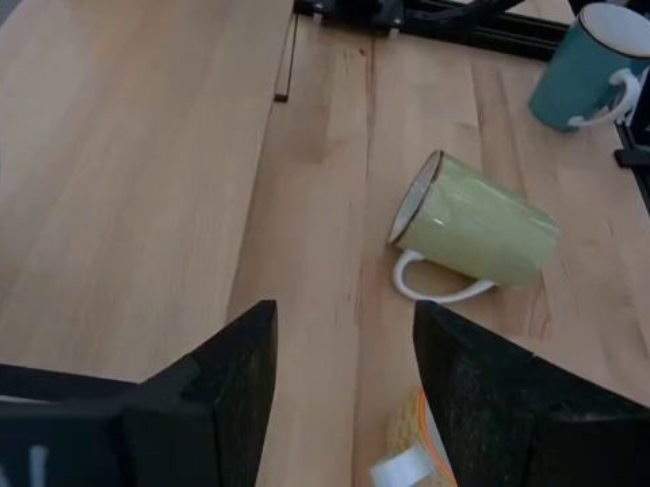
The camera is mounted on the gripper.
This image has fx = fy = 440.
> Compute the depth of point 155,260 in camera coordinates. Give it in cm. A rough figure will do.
22
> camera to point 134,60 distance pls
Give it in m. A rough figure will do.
0.30
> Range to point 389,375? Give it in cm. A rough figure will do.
37
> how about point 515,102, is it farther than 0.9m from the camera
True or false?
false
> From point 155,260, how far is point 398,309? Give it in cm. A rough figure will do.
24
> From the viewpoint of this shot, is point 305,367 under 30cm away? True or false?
false
